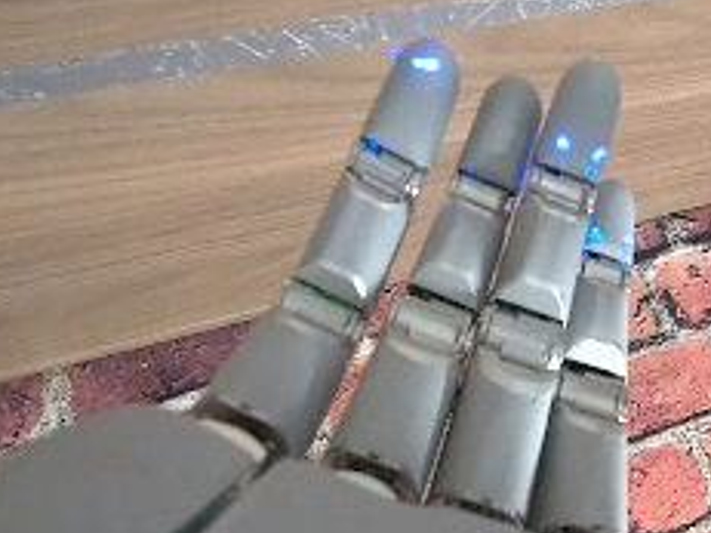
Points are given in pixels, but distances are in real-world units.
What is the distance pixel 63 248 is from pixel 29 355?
127mm

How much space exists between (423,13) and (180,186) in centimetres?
15.1

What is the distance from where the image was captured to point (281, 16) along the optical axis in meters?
0.31

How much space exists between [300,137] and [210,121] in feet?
0.14

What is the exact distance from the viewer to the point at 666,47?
1.229 ft

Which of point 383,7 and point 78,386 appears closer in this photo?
point 383,7

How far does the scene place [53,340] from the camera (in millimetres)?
500

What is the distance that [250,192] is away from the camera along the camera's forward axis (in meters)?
0.41

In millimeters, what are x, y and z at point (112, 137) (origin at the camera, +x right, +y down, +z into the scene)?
(-100, -50, 351)

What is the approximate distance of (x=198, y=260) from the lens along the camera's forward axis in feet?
1.50

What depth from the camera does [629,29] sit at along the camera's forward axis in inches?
14.00

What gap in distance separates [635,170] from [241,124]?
0.29 m

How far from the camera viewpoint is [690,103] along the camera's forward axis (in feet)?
1.40

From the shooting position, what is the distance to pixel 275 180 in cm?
40.6

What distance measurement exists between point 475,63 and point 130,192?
0.18 m

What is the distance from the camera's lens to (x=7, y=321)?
0.47 m

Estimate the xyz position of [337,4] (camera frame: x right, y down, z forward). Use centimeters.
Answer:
(-0.3, -9.9, 30.8)

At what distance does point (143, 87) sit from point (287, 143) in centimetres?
7.4

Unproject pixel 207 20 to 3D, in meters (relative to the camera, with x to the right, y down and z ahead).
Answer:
(-0.052, -0.087, 0.304)
